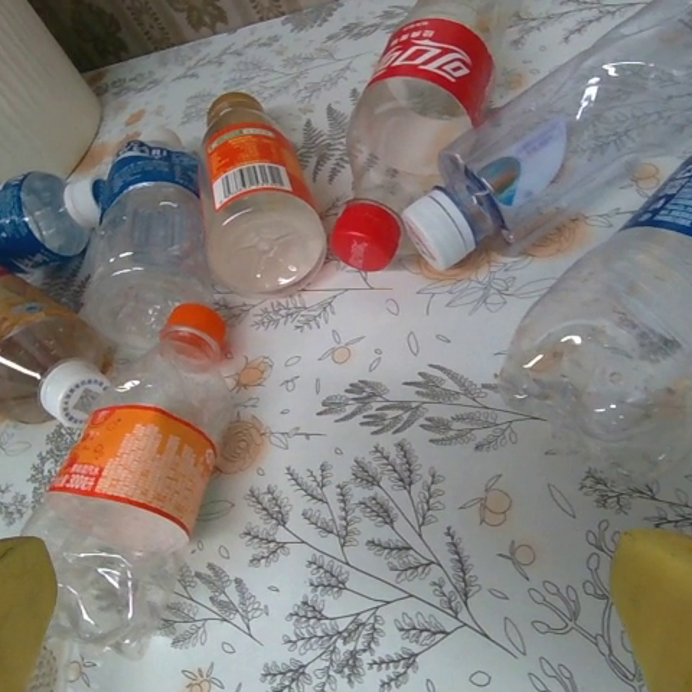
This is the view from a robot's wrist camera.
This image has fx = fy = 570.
Horizontal move in the image needed to bring the red cap located at (368, 229) to the blue Pepsi label located at (2, 231): left.
the blue Pepsi label located at (2, 231) is the destination; in depth from the camera, the red cap located at (368, 229) goes farther
